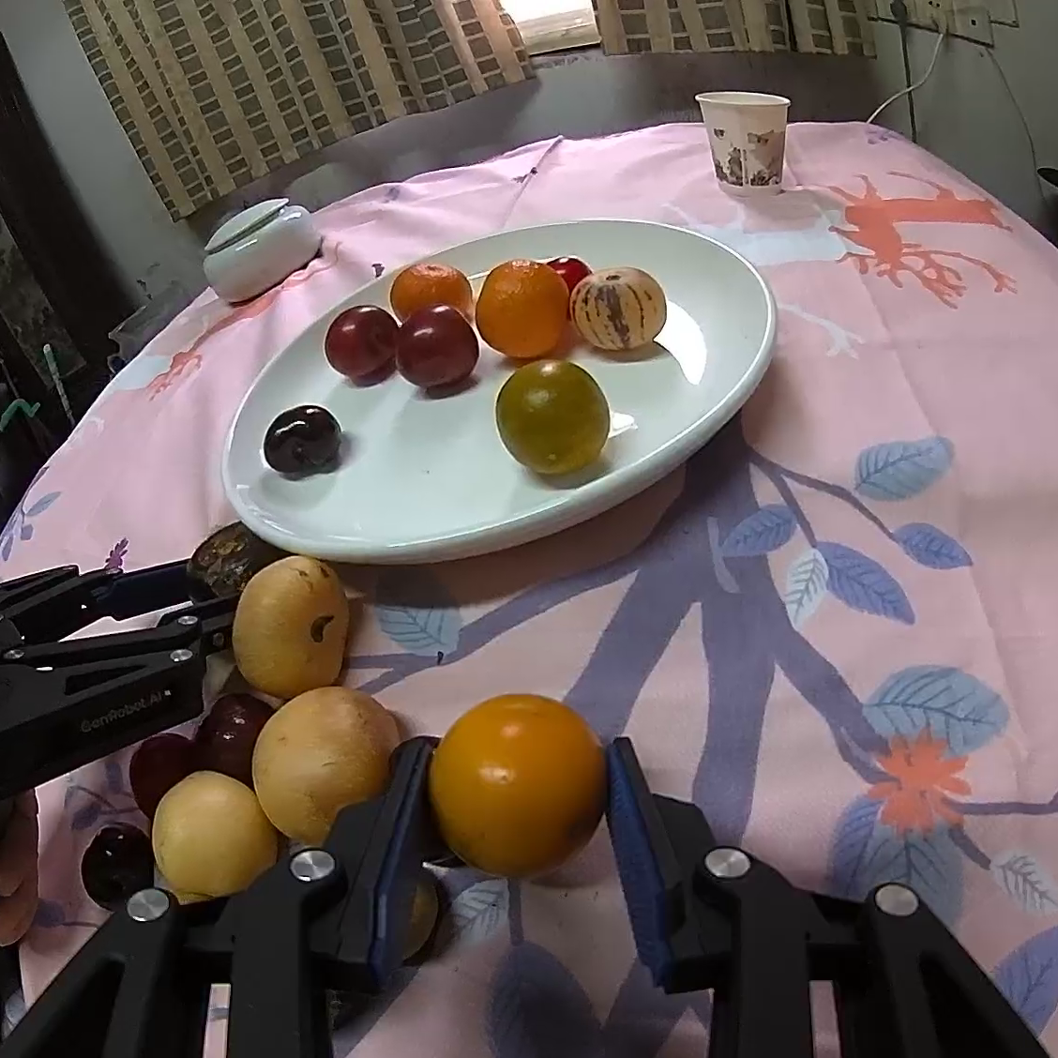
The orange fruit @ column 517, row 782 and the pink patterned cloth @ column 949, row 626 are 13 centimeters apart.
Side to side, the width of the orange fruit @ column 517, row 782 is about 3 centimeters.
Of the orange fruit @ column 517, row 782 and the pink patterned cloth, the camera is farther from the pink patterned cloth.
